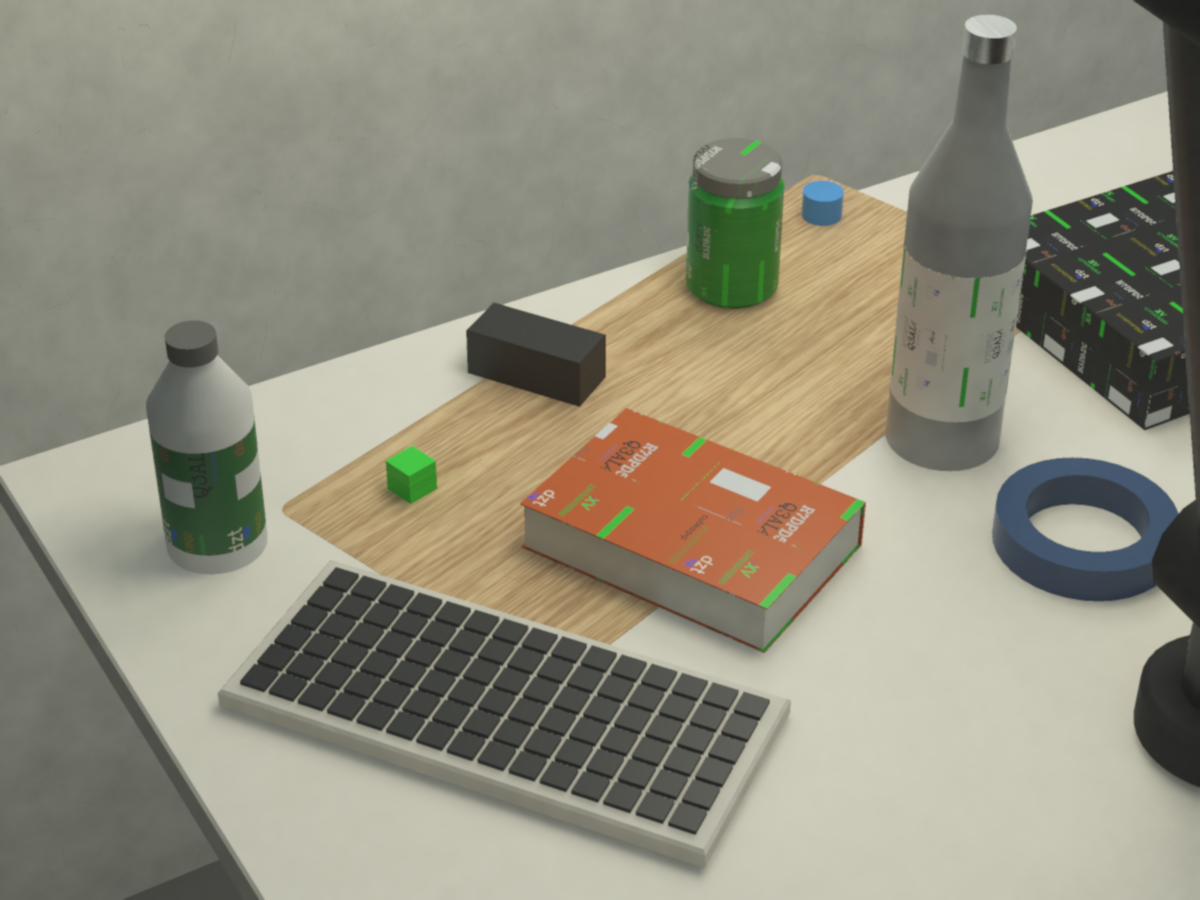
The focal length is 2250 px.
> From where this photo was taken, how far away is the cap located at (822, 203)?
About 170 centimeters
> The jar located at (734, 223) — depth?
About 158 centimeters
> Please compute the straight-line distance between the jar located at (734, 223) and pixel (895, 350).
About 18 centimeters
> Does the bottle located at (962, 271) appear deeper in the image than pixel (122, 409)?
No
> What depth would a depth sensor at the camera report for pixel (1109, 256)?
About 158 centimeters
